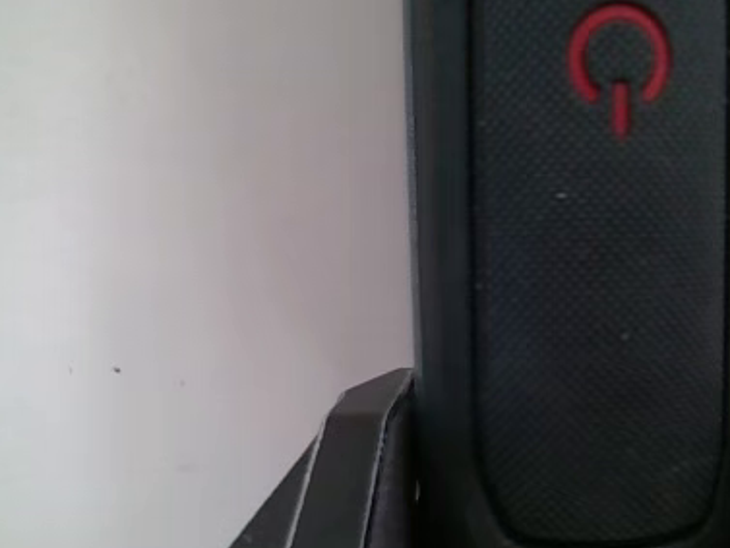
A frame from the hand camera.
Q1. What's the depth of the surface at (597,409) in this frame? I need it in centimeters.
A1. 7cm

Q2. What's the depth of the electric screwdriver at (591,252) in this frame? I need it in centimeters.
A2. 7cm

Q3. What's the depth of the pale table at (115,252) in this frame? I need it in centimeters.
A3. 11cm

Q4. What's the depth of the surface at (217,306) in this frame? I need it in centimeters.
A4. 11cm

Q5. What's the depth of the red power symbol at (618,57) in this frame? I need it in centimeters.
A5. 7cm

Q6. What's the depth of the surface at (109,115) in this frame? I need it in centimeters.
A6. 11cm

